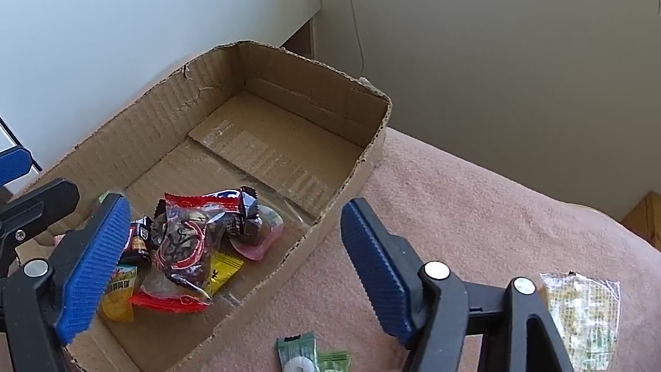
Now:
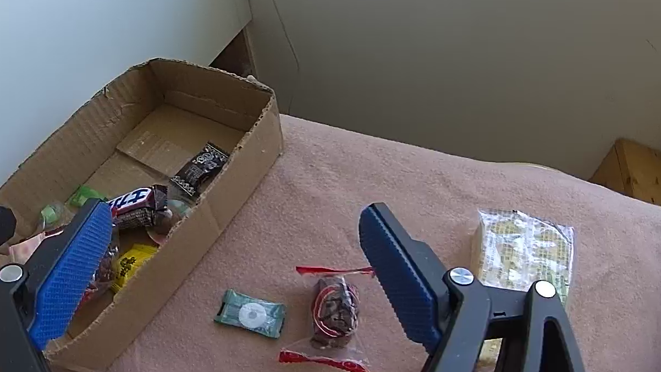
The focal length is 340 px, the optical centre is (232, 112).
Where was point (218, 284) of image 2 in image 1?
[303, 305]
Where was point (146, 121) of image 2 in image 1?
[223, 108]
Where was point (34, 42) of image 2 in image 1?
[103, 3]
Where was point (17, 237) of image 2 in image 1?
[66, 224]
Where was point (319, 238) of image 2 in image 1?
hidden
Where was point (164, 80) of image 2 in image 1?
[249, 65]
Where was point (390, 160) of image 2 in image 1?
[481, 189]
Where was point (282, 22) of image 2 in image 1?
[354, 17]
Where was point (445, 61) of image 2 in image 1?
[509, 85]
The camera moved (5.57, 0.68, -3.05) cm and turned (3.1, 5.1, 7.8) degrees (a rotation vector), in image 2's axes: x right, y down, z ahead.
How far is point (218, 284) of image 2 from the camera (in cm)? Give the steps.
Same point in image 1: (303, 305)
Lens distortion: too large to triangulate
Depth ~ 21.5 cm
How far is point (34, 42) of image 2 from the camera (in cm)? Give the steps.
Same point in image 1: (103, 3)
Lens distortion: too large to triangulate
Depth ~ 33.9 cm
